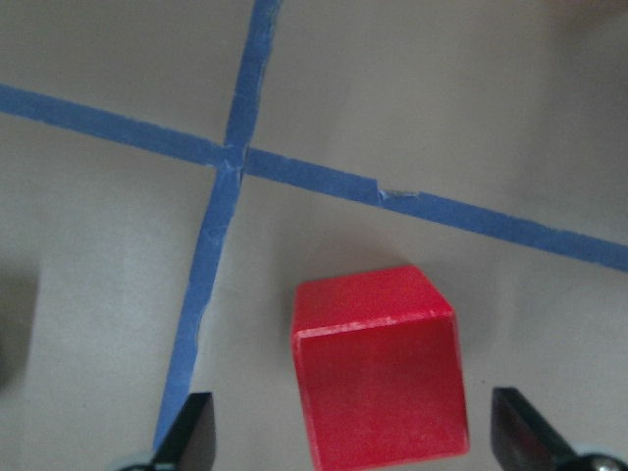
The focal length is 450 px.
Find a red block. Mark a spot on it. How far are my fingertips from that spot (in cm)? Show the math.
Where the fingertips would meet: at (350, 402), depth: about 16.0 cm
Red block: at (376, 350), depth: about 13.3 cm
Forward = object depth - fingertip depth = 13.3 - 16.0 = -2.7 cm
Right of the fingertips: about 0.6 cm
Down from the fingertips: about -2.5 cm
Total distance = sqrt(forward^2 + right^2 + down^2) = sqrt((-2.7)^2 + 0.6^2 + (-2.5)^2) = 3.7 cm
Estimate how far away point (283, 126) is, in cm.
16.6
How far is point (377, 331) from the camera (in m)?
0.132
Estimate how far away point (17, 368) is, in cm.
18.3
